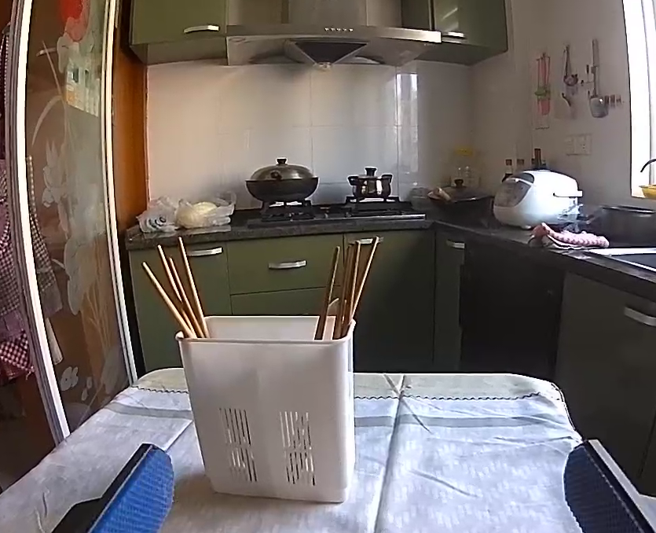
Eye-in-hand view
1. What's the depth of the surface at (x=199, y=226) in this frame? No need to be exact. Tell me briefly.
About 203 cm from the camera.
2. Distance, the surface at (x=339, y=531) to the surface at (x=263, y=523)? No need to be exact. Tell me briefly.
Approximately 7 cm.
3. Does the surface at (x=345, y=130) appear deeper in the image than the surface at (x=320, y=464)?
Yep
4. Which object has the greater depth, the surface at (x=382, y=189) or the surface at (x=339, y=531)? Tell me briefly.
It's the surface at (x=382, y=189).
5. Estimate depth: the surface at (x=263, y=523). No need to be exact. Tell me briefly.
About 37 cm.
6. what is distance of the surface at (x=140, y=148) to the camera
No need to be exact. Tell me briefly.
Approximately 218 cm.
